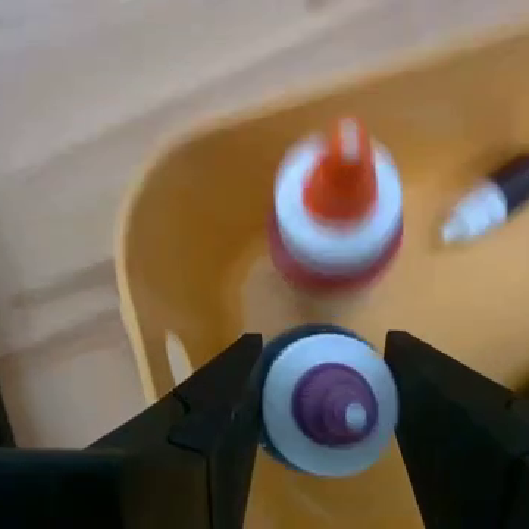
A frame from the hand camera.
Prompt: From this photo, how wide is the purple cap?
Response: Something like 1.5 centimetres.

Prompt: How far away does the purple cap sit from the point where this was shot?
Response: The depth is 8.2 centimetres.

